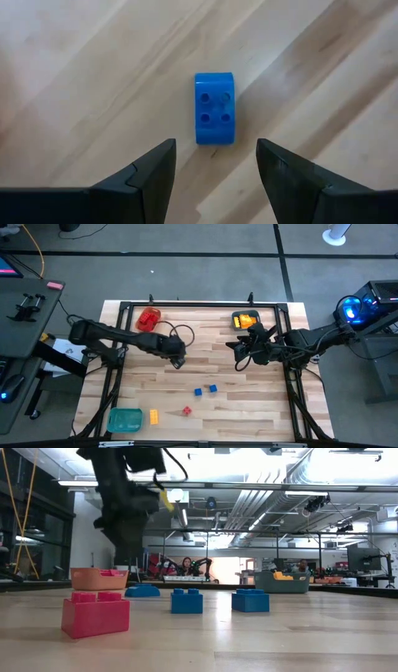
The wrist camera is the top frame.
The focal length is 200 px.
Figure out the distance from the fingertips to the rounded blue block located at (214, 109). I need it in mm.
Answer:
Estimated at 58 mm.
